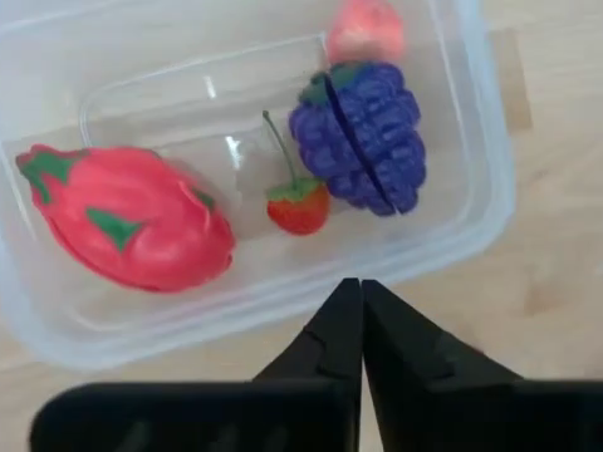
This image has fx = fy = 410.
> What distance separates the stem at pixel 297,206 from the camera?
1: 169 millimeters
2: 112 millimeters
1: 169 millimeters
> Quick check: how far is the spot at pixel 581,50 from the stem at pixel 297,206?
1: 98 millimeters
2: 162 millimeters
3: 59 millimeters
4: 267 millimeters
2: 162 millimeters
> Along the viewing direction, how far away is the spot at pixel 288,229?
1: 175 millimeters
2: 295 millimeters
1: 175 millimeters
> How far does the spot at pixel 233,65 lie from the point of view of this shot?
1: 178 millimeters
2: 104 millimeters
1: 178 millimeters
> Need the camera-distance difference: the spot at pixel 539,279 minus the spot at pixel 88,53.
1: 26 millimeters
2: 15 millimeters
1: 26 millimeters
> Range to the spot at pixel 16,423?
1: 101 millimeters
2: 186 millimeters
2: 186 millimeters
